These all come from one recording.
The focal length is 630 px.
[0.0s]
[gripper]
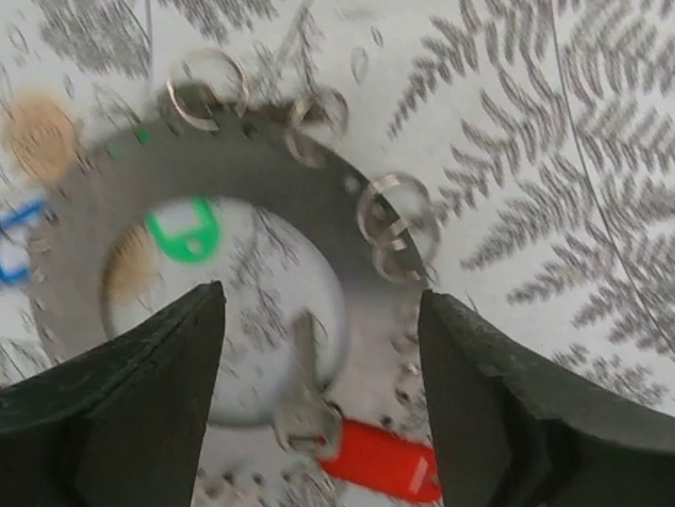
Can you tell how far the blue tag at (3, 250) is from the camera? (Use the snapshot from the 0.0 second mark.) 224mm
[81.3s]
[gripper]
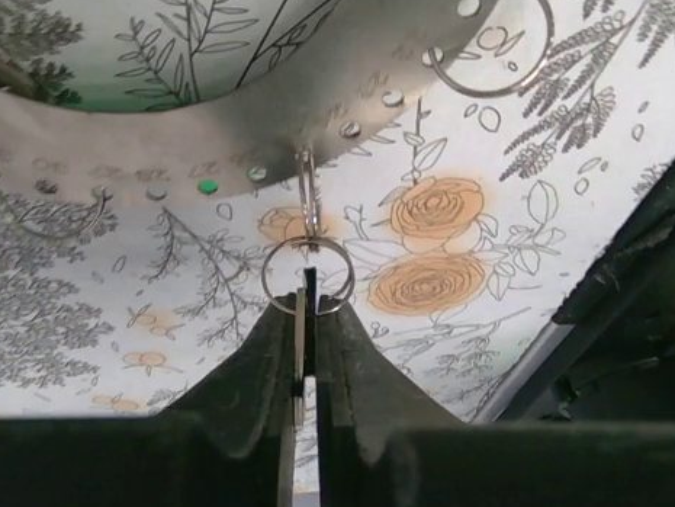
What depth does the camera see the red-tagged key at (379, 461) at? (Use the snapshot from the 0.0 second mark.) 217mm
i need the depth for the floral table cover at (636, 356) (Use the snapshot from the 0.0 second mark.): 193mm
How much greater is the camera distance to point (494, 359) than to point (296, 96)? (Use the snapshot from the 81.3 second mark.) 137mm
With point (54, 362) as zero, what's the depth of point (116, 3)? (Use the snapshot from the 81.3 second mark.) -114mm
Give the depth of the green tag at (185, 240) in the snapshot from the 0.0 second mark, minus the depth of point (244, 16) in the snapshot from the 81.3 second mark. 92mm
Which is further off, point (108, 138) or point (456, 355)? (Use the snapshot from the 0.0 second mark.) point (108, 138)
